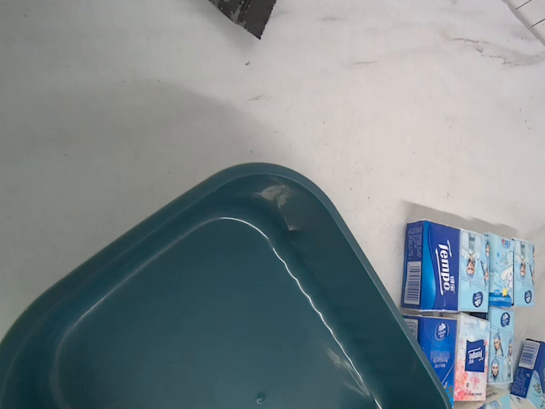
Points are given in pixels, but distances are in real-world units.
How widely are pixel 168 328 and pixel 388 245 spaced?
0.610ft

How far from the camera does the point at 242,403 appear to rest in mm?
220

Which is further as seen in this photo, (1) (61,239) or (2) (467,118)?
(2) (467,118)

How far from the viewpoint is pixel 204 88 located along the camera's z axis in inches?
9.49

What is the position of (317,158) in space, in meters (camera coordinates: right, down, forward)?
(0.037, -0.032, 0.275)

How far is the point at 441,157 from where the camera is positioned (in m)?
0.352

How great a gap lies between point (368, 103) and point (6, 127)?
23.6cm

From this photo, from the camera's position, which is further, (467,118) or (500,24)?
(500,24)

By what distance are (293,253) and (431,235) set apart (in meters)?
0.134

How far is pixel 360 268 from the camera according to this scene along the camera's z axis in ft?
0.654

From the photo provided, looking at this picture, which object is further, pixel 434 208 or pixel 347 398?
pixel 434 208

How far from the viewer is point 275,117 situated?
26.2 cm

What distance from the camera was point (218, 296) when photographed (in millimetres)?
223

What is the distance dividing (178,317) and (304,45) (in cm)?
20.1

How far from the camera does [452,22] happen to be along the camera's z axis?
0.387 meters

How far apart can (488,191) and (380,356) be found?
27.0 centimetres

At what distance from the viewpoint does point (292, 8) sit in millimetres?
281

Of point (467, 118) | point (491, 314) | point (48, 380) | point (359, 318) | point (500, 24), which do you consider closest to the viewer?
point (48, 380)

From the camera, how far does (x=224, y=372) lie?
218 mm

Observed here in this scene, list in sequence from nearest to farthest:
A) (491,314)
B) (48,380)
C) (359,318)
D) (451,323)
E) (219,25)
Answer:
(48,380) → (359,318) → (219,25) → (451,323) → (491,314)

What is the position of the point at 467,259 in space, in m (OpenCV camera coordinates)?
(0.188, 0.049, 0.310)

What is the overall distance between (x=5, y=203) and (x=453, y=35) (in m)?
0.415

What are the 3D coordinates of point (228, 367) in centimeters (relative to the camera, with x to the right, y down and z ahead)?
(-2.5, 9.4, 21.9)
